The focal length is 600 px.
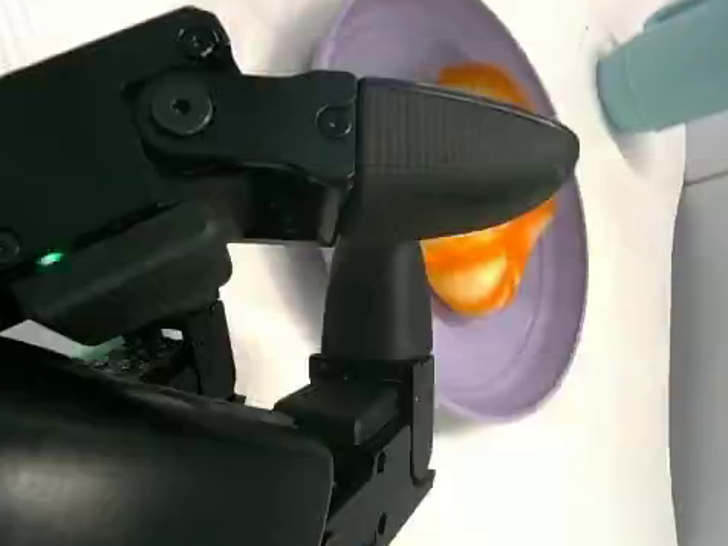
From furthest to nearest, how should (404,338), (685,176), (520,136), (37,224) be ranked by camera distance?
(685,176) → (404,338) → (520,136) → (37,224)

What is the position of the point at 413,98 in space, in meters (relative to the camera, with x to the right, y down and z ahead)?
(0.007, -0.023, 0.081)

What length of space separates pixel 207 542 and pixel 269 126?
0.049 metres

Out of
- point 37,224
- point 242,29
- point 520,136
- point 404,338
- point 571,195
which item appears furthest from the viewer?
point 571,195

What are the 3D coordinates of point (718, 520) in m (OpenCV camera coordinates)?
(0.267, 0.188, 0.447)

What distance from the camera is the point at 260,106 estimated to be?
2.95 inches

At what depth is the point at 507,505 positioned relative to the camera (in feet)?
0.966

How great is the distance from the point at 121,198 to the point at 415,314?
0.073 metres

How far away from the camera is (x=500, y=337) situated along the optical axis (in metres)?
0.303

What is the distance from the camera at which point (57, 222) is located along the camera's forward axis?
2.58 inches

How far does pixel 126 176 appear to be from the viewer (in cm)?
6.8

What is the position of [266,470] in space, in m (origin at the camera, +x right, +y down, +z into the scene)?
(-0.011, 0.023, 0.067)

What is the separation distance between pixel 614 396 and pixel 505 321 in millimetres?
147

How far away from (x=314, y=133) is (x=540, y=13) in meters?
0.406

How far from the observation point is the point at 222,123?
7.3 centimetres

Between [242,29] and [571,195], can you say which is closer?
[242,29]

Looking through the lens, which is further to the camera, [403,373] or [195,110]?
[403,373]

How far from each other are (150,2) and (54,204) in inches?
6.84

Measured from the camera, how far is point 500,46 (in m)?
0.329

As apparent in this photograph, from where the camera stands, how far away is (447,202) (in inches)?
3.34

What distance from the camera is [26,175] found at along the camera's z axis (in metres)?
0.065

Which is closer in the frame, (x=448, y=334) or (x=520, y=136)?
(x=520, y=136)

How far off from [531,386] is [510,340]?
1.08 inches
